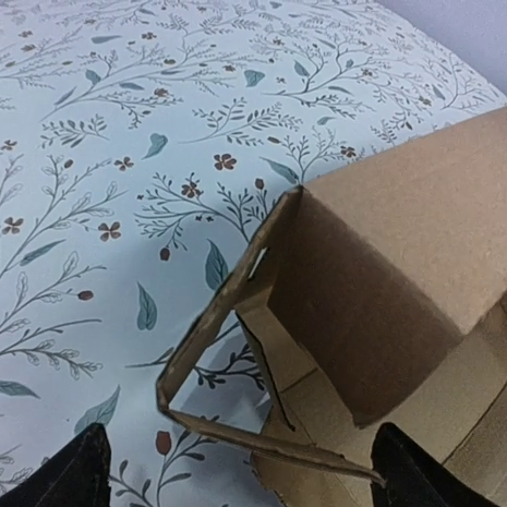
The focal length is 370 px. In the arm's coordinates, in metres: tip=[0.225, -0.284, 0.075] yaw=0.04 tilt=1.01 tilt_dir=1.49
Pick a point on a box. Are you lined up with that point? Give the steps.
Box: pixel (390, 294)
Where the gripper would land if lowered straight down: (211, 454)
Offset right in the image: about 0.021 m
Offset up in the image: about 0.026 m
Image right, in the arm's axes = (cos(yaw), sin(yaw)) = (cos(0.04), sin(0.04)) = (0.999, 0.040)
Image up, in the arm's axes = (-sin(yaw), cos(yaw)) = (-0.040, 0.999)
Move = offset right * image right + offset up * image up = 0.021 * (0.999, 0.040) + 0.026 * (-0.040, 0.999) = (0.020, 0.027) m
Target = tip + move = (0.225, -0.284) + (0.020, 0.027) = (0.245, -0.257) m
Distance to move = sqrt(0.020^2 + 0.027^2) = 0.034 m
Lined up (within 0.02 m)? 0.034 >= 0.02, so no
